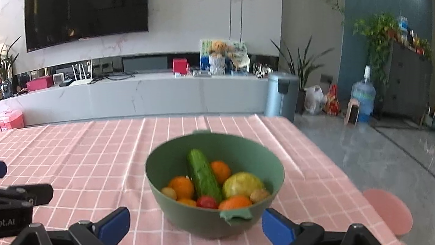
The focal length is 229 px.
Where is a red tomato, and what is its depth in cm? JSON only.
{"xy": [206, 201], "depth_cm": 28.4}
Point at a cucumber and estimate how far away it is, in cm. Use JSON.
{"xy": [203, 175], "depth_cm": 32.9}
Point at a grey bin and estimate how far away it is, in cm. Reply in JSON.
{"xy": [282, 96], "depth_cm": 147.0}
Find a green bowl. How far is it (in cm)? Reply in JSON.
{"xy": [273, 163], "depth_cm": 32.5}
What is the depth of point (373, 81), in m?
1.844
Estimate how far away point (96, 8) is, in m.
1.432
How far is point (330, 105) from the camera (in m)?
1.898
